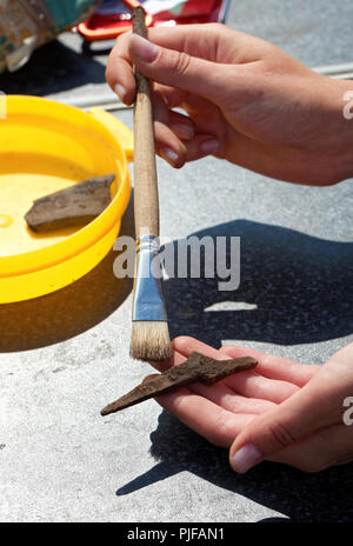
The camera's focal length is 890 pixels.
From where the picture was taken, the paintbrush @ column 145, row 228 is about 515 millimeters away.
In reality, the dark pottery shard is 26 millimeters wide.
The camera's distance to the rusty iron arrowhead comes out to 481 millimeters.
